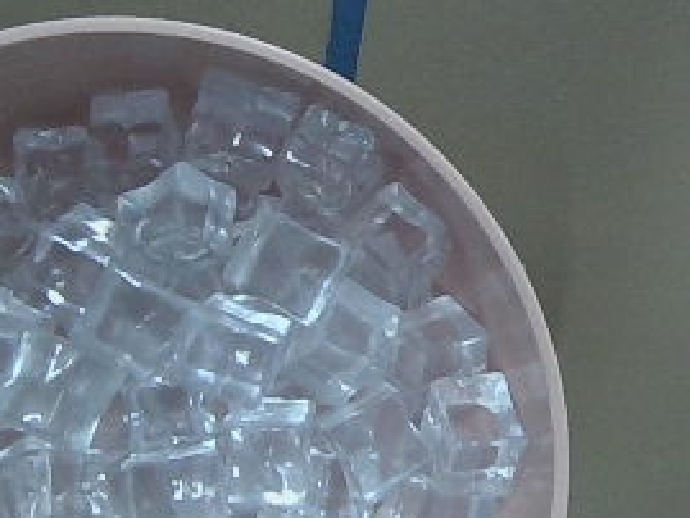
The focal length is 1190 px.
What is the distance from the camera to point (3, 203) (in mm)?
331

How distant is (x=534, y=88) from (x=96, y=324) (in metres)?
0.145

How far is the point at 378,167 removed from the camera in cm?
29.8

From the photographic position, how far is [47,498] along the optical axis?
321 millimetres

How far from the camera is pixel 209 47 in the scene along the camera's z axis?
0.890 feet

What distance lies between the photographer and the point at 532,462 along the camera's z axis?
0.294 meters

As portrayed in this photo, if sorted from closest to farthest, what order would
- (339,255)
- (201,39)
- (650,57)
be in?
1. (201,39)
2. (339,255)
3. (650,57)

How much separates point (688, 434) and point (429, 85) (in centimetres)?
13.5

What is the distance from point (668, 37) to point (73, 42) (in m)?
0.178

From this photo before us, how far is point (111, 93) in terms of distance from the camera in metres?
0.316

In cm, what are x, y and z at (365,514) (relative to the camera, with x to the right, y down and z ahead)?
(0.6, 6.8, 32.1)

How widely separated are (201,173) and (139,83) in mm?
27

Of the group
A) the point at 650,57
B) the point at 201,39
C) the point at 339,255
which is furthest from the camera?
the point at 650,57

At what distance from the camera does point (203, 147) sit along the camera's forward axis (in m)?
0.310

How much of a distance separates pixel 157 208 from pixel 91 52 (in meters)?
0.047

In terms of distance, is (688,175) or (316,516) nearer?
(316,516)

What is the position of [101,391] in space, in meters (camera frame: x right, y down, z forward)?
(-0.062, 0.034, 0.320)

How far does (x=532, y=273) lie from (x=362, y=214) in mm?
78

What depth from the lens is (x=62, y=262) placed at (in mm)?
324

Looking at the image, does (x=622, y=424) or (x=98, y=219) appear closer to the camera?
(x=98, y=219)

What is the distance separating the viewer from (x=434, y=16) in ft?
1.174

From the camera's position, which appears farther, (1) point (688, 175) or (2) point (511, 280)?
(1) point (688, 175)

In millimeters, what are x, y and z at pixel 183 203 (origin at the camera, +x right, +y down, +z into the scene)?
(-41, -14, 312)
